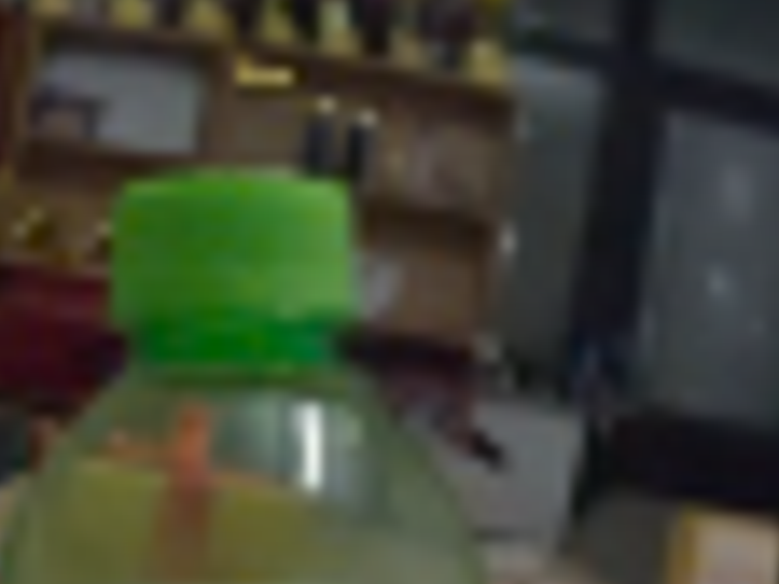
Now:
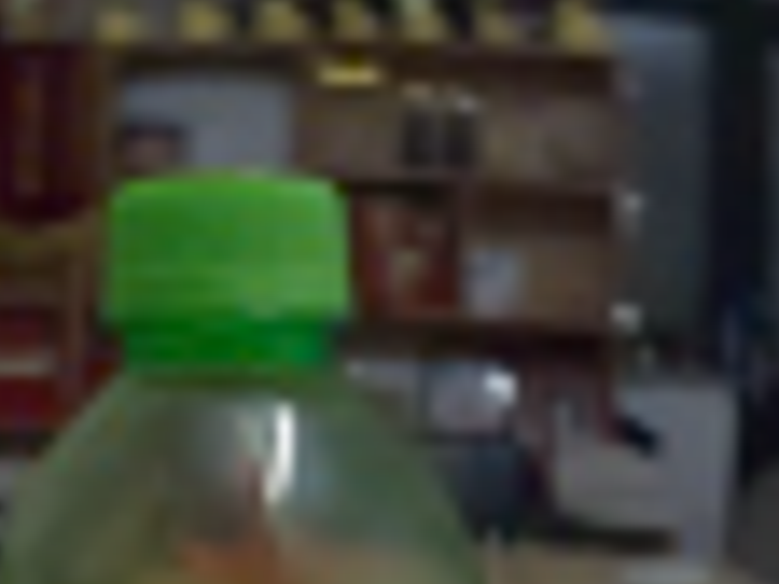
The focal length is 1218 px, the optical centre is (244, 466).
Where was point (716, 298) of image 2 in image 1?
[578, 334]
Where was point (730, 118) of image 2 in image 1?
[615, 167]
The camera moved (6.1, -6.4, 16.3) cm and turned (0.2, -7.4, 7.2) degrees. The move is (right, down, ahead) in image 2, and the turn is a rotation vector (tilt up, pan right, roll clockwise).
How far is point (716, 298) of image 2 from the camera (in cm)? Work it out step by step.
In image 1: (578, 334)
Lens distortion: too large to triangulate
Depth: about 325.3 cm
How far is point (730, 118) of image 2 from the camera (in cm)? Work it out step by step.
In image 1: (615, 167)
Lens distortion: too large to triangulate
Depth: about 320.6 cm
